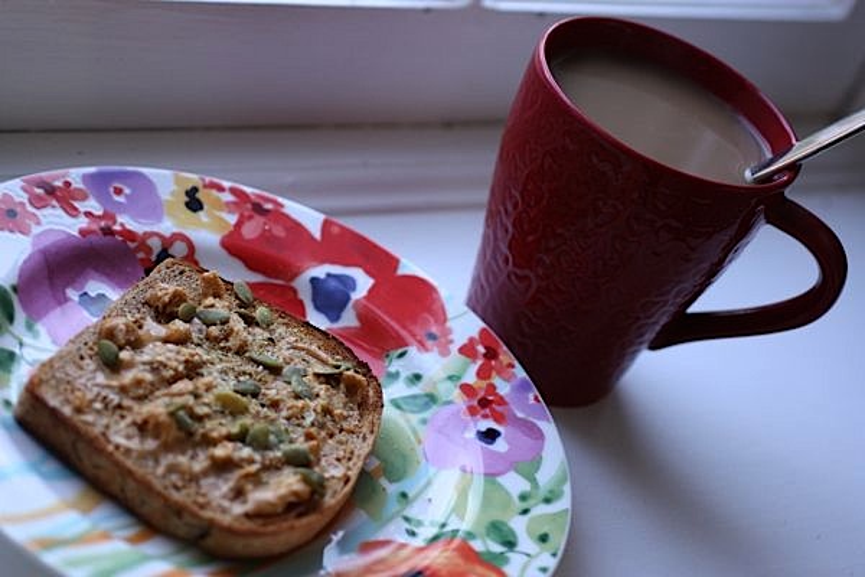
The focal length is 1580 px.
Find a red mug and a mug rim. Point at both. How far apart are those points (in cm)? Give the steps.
Red mug: pixel (624, 225), depth ≈ 48.1 cm
Mug rim: pixel (698, 56), depth ≈ 52.7 cm
Offset across the image ≈ 6.5 cm
Depth offset = 52.7 − 48.1 = 4.6 cm
Distance = √(offset across the image² + depth offset²) = √(6.5² + 4.6²) = 8.0 cm
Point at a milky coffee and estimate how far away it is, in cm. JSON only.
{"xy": [661, 116], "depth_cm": 52.1}
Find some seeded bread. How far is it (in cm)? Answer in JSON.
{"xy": [208, 413], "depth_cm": 44.4}
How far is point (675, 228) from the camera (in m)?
0.477
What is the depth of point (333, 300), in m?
0.520
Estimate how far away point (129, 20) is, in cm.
53.9
